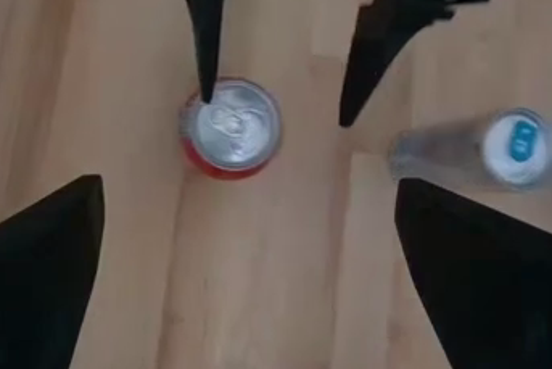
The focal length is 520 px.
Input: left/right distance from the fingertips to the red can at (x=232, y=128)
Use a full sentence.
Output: Measured left/right from the fingertips, the red can at (x=232, y=128) sits 0.1cm left.
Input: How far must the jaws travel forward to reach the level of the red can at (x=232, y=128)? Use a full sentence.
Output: The forward distance from the fingertips along the tool axis to the red can at (x=232, y=128) is 19.2cm.
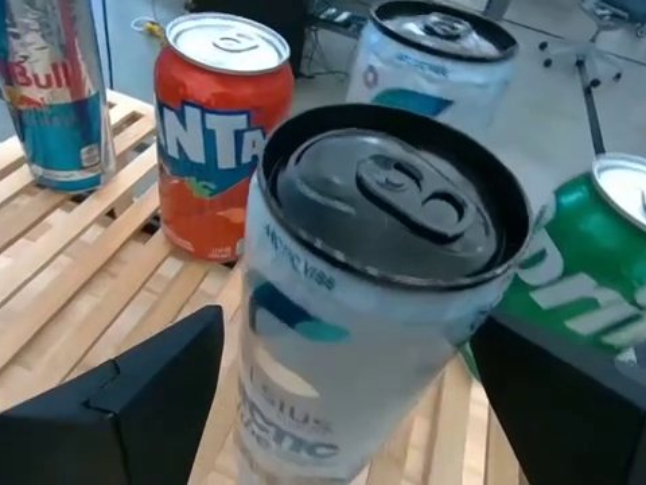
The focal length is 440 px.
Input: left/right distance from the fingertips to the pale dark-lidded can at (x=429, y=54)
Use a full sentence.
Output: Measured left/right from the fingertips, the pale dark-lidded can at (x=429, y=54) sits 2.8cm right.
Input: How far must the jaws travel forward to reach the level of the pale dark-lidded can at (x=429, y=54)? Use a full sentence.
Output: The forward distance from the fingertips along the tool axis to the pale dark-lidded can at (x=429, y=54) is 5.8cm.
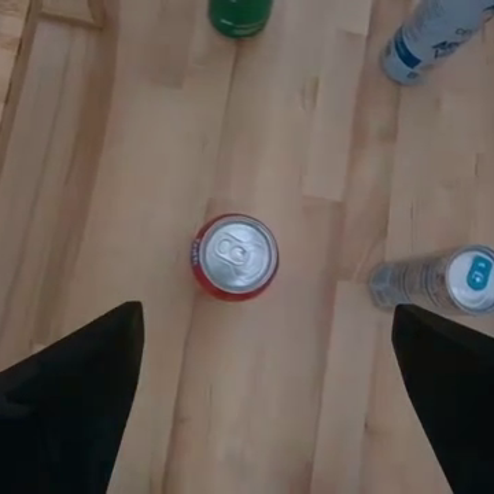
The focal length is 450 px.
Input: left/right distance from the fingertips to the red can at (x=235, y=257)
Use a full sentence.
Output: Measured left/right from the fingertips, the red can at (x=235, y=257) sits 1.4cm left.
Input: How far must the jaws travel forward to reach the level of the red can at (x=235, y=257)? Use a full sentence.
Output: The forward distance from the fingertips along the tool axis to the red can at (x=235, y=257) is 19.3cm.
